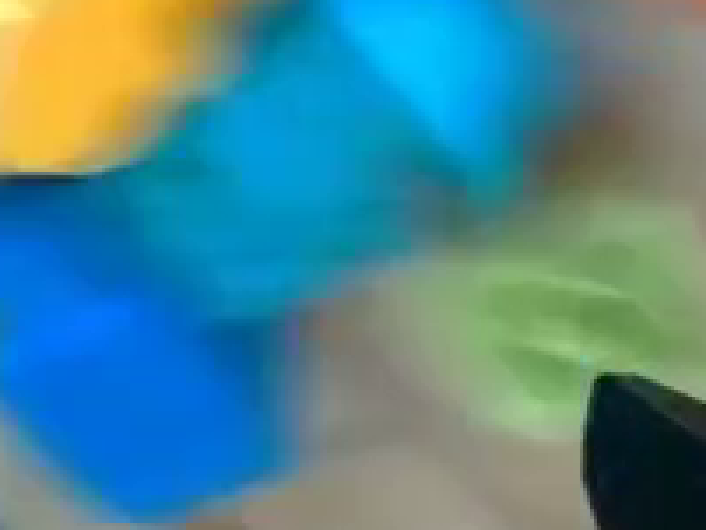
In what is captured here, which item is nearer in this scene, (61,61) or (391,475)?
(61,61)

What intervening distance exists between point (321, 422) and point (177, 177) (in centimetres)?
7.7

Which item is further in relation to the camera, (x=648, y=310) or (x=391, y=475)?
(x=391, y=475)

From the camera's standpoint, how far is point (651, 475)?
0.340 ft

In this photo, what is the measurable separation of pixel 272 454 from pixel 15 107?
6.6 cm

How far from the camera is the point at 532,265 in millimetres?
152

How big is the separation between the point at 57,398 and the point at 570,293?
2.81 inches

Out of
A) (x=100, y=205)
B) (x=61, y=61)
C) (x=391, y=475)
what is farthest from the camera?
(x=391, y=475)

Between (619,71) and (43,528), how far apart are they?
14.6 centimetres

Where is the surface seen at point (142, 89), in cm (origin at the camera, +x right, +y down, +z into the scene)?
(-2.5, -2.0, 13.2)

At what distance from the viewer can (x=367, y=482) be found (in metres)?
0.22

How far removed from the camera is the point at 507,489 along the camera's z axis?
214 mm

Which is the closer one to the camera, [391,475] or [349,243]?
[349,243]

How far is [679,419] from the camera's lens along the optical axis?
101 mm

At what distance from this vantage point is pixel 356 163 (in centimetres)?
14.0

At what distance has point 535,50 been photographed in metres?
0.14

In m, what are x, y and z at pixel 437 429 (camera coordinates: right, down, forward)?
(0.014, 0.029, 0.207)

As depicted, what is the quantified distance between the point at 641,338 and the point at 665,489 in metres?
0.06

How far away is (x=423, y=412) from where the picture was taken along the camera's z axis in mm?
205

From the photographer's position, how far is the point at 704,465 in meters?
0.10

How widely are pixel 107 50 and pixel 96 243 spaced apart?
0.03 m

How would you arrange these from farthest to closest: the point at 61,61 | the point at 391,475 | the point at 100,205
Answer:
the point at 391,475 → the point at 100,205 → the point at 61,61

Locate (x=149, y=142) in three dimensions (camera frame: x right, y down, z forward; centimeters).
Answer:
(-2.5, -1.5, 14.0)
